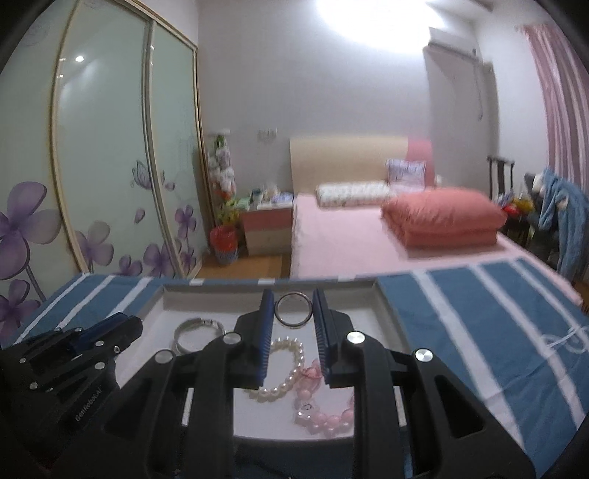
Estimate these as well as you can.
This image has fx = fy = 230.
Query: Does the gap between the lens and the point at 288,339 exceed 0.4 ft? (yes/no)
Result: Yes
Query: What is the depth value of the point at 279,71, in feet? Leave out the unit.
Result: 5.7
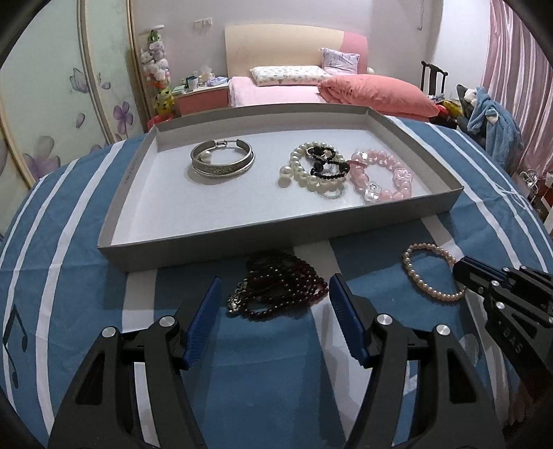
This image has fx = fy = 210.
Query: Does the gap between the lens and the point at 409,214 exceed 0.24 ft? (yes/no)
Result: Yes
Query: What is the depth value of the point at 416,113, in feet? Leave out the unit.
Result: 3.2
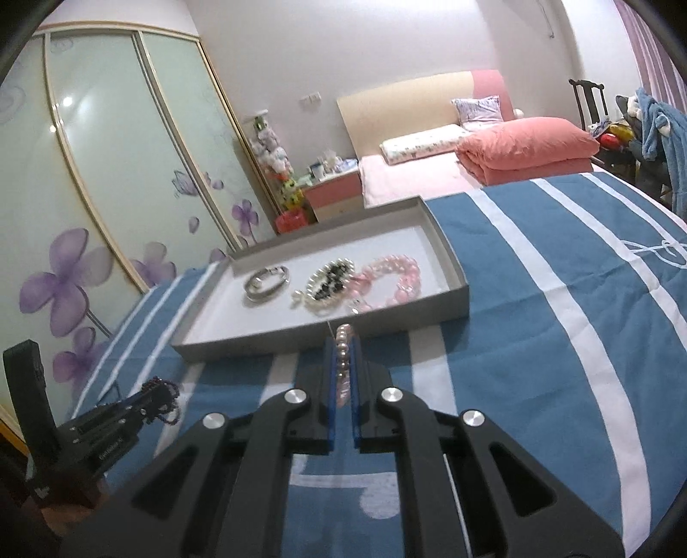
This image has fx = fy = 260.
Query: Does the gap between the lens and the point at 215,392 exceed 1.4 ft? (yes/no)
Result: No
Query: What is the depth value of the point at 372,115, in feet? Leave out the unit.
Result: 6.0
